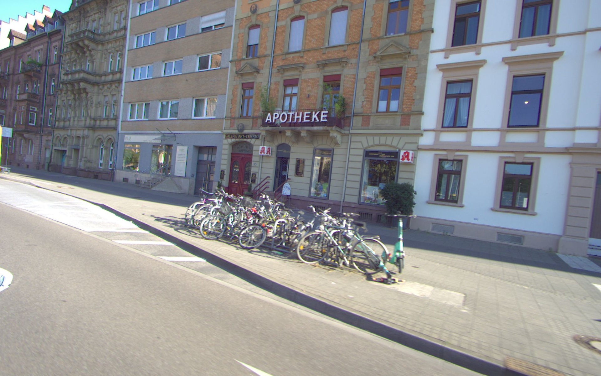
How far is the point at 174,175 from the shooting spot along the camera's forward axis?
24.0 metres

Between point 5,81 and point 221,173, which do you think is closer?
point 221,173

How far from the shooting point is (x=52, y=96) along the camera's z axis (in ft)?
118

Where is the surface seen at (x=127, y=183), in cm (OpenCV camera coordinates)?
(-1535, -111, 2723)

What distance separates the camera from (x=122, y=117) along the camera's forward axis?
28149 millimetres

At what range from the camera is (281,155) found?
18927 millimetres

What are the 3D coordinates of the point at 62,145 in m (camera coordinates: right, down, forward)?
(-26.56, -5.48, 34.29)

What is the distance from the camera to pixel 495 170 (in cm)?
1311

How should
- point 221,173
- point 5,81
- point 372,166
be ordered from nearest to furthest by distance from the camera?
1. point 372,166
2. point 221,173
3. point 5,81

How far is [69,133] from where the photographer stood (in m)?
32.5

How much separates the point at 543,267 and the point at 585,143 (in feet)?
19.6

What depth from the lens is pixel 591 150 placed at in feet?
37.0

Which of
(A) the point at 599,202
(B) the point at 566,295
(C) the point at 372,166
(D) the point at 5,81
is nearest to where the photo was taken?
(B) the point at 566,295

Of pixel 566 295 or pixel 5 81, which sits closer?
pixel 566 295

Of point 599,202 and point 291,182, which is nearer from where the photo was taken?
point 599,202

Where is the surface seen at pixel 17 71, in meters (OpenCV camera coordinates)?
(-38.72, -16.32, 42.04)

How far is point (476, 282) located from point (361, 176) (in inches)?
394

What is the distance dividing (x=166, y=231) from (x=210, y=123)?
52.1ft

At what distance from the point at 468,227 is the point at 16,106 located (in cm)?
4993

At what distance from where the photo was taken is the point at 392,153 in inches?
602

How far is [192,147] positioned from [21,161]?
33.3 m

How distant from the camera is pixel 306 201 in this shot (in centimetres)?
1775

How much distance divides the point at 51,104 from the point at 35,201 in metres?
33.2
